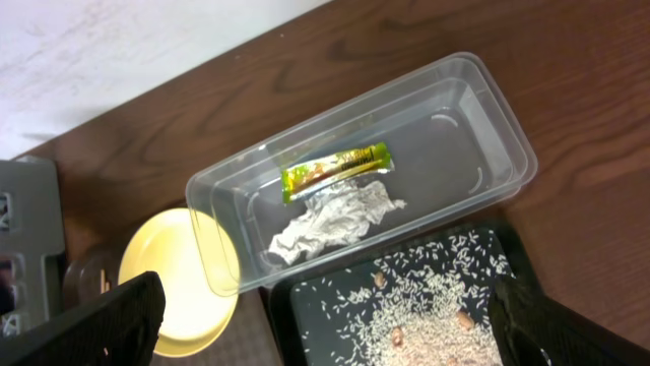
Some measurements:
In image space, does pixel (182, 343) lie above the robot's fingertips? no
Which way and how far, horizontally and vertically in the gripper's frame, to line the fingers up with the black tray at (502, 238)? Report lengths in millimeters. 191 right, 130 down
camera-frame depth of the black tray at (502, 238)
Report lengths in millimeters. 350
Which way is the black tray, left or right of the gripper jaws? right
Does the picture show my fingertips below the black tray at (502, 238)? yes
